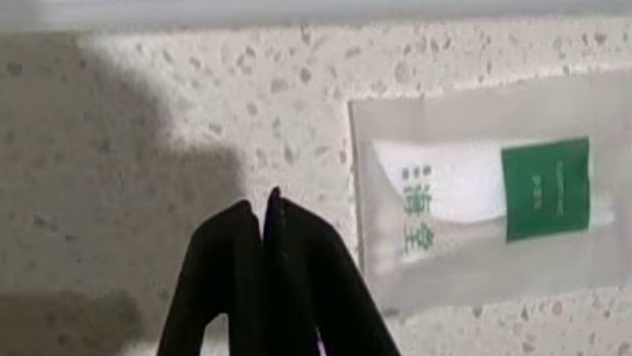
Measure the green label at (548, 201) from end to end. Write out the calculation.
Physical size ≈ 2.7 cm
Edge pixels: (545, 143), (550, 234)
Apparent size = √((550 − 545)² + (234 − 143)²) = 91 px
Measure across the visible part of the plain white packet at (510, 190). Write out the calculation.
Physical size ≈ 6.4 cm
Edge pixels: (497, 86), (523, 294)
Apparent size = √((523 − 497)² + (294 − 86)²) = 210 px
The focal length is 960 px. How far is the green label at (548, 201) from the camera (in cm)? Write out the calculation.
Depth = focal length × physical size / apparent size = 960 × 2.7 / 91 = 28.5 cm
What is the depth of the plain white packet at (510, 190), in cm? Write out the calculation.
Depth = focal length × physical size / apparent size = 960 × 6.4 / 210 = 29.3 cm
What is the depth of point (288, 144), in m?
0.279
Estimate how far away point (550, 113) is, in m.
0.286
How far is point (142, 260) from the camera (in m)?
0.279
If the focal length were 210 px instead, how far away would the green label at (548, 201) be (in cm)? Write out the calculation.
Depth = focal length × physical size / apparent size = 210 × 2.7 / 91 = 6.2 cm
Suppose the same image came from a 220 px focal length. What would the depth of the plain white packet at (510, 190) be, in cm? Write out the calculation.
Depth = focal length × physical size / apparent size = 220 × 6.4 / 210 = 6.7 cm
